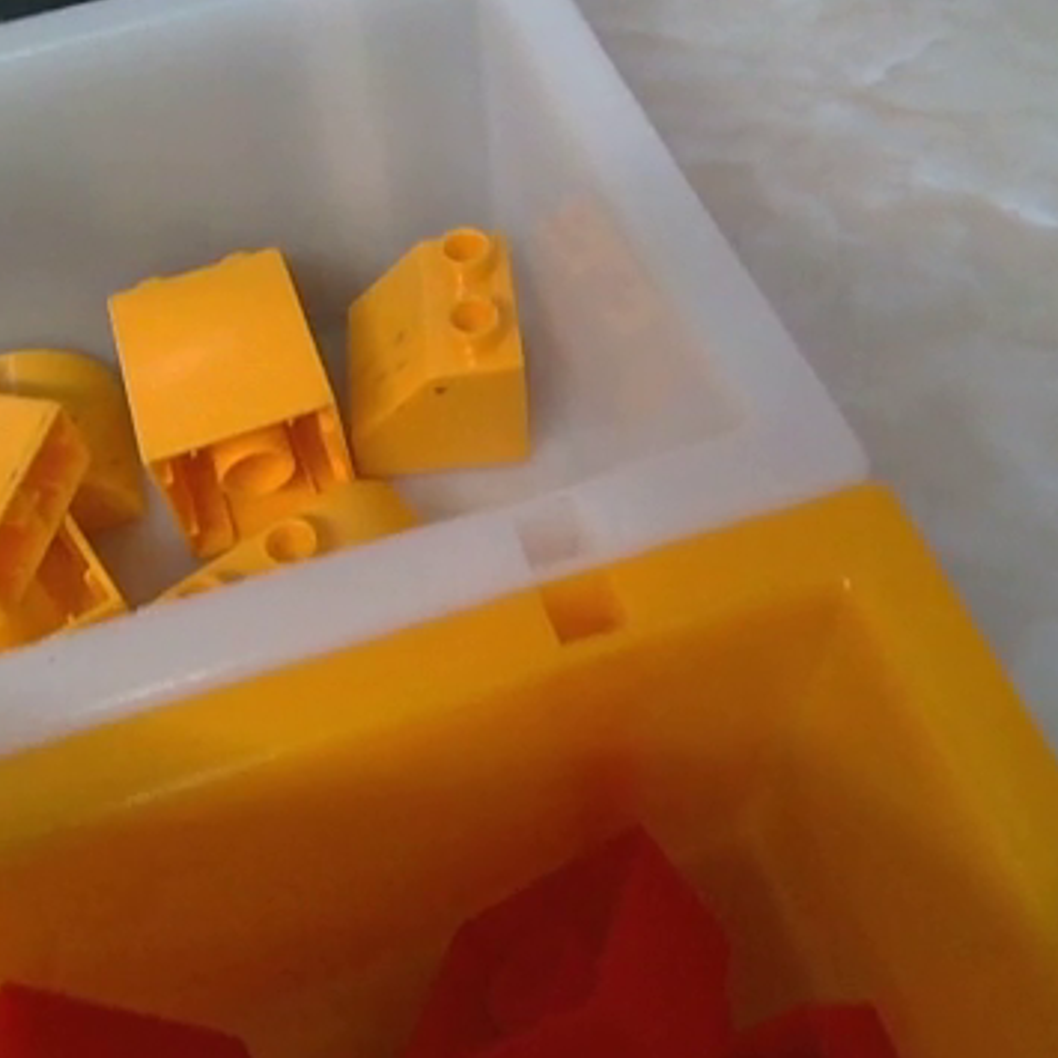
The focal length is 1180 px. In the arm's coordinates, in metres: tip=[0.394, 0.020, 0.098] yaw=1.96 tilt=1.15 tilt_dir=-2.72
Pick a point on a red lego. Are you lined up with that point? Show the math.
Red lego: pixel (576, 993)
Going straight down, the gripper lands at: (532, 992)
Offset right in the picture ≈ 0.005 m
Offset up in the picture ≈ -0.001 m
Picture right, in the arm's axes = (cos(yaw), sin(yaw)) = (cos(1.96), sin(1.96)) = (-0.379, 0.925)
Picture up, in the arm's axes = (-sin(yaw), cos(yaw)) = (-0.925, -0.379)
Move = offset right * picture right + offset up * picture up = 0.005 * (-0.379, 0.925) + (-0.001) * (-0.925, -0.379) = (-0.001, 0.005) m
Target = tip + move = (0.394, 0.020) + (-0.001, 0.005) = (0.393, 0.025) m
Distance to move = sqrt((-0.001)^2 + 0.005^2) = 0.005 m
Lined up (within 0.02 m)? 0.005 < 0.02, so yes
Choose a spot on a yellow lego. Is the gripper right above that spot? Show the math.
Yellow lego: pixel (439, 377)
Going straight down, the gripper lands at: (532, 992)
Offset right in the picture ≈ -0.013 m
Offset up in the picture ≈ 0.096 m
Picture right, in the arm's axes = (cos(yaw), sin(yaw)) = (cos(1.96), sin(1.96)) = (-0.379, 0.925)
Picture up, in the arm's axes = (-sin(yaw), cos(yaw)) = (-0.925, -0.379)
Move = offset right * picture right + offset up * picture up = -0.013 * (-0.379, 0.925) + 0.096 * (-0.925, -0.379) = (-0.084, -0.048) m
Target = tip + move = (0.394, 0.020) + (-0.084, -0.048) = (0.310, -0.028) m
Distance to move = sqrt((-0.084)^2 + (-0.048)^2) = 0.097 m
Lined up (within 0.02 m)? 0.097 >= 0.02, so no
